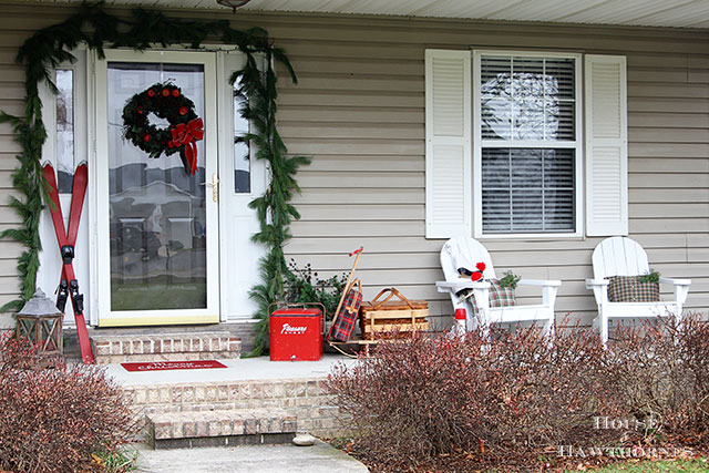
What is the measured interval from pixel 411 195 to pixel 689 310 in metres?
2.44

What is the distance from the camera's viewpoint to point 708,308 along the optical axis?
721cm

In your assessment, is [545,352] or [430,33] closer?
[545,352]

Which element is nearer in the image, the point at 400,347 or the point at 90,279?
the point at 400,347

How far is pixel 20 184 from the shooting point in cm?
599

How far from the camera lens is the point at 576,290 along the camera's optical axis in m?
7.01

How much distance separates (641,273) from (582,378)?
2.59m

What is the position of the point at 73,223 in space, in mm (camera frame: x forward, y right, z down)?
(5973, -1855, -88)

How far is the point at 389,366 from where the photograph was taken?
4441 millimetres

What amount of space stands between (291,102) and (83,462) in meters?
3.34

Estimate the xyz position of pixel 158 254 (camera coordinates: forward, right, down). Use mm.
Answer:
(6289, -1360, 123)

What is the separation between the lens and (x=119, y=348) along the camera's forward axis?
233 inches

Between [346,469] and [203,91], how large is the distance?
3.22 meters

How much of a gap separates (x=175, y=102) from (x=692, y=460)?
398 centimetres

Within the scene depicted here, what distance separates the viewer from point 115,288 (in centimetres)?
619

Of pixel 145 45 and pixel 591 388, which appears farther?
pixel 145 45

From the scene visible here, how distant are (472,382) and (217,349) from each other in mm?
2325

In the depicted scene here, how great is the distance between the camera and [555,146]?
7.00 metres

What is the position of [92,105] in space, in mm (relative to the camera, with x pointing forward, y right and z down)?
(6133, -1777, -887)

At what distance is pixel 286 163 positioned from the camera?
6.43 m

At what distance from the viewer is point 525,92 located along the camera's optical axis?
6953mm
